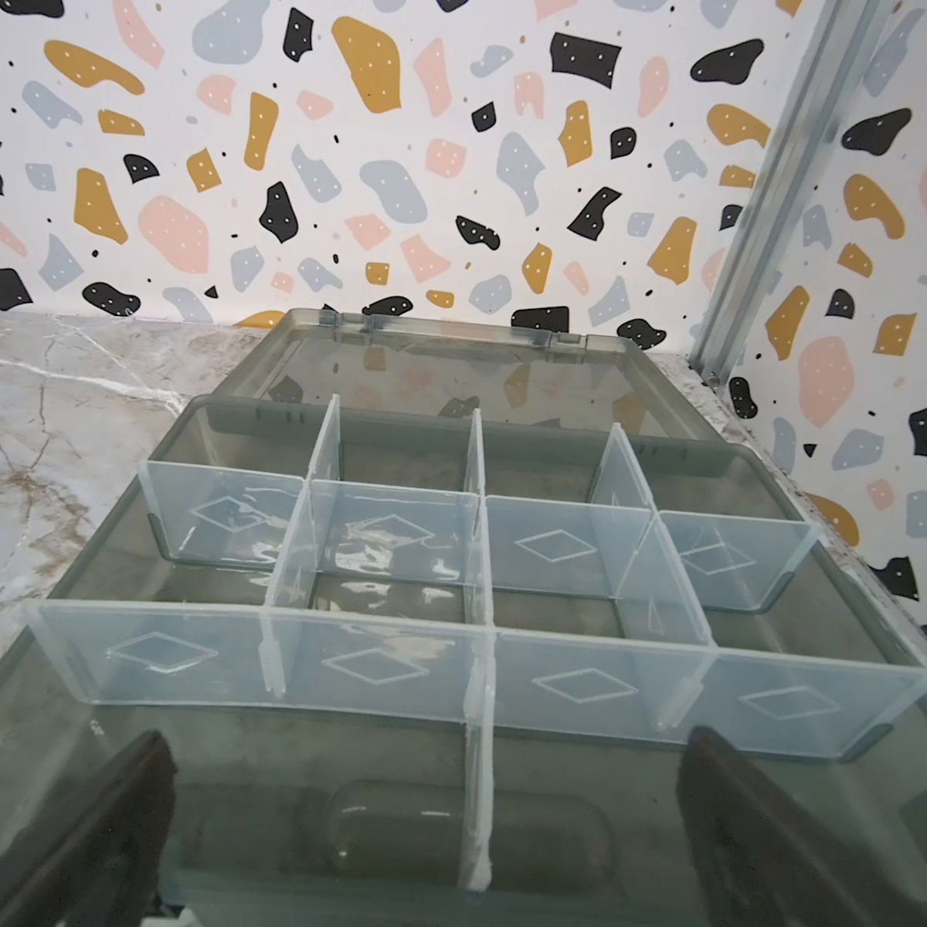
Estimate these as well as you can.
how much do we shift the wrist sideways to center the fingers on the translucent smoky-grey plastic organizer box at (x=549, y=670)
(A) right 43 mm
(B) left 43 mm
A
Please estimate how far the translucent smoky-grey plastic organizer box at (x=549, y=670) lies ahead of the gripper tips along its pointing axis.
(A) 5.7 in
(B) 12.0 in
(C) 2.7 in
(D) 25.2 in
C
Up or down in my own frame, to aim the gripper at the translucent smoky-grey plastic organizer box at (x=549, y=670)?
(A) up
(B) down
B
